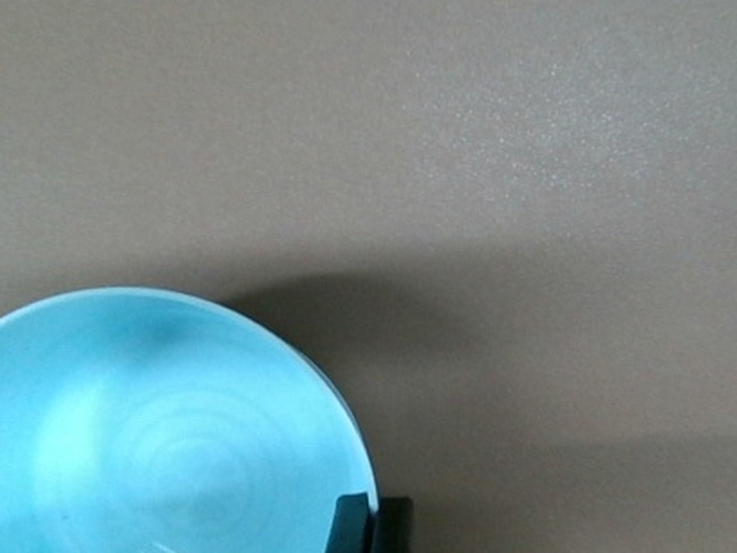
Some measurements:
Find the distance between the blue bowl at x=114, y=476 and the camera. 18.8 centimeters
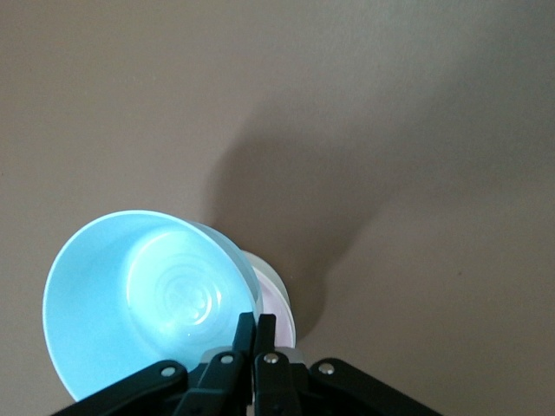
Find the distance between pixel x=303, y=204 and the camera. 25.7 centimeters
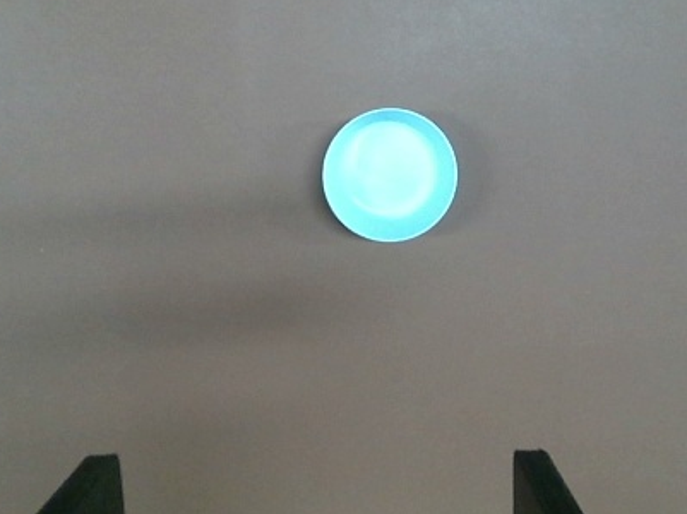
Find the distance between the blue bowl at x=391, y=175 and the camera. 61.5 centimeters
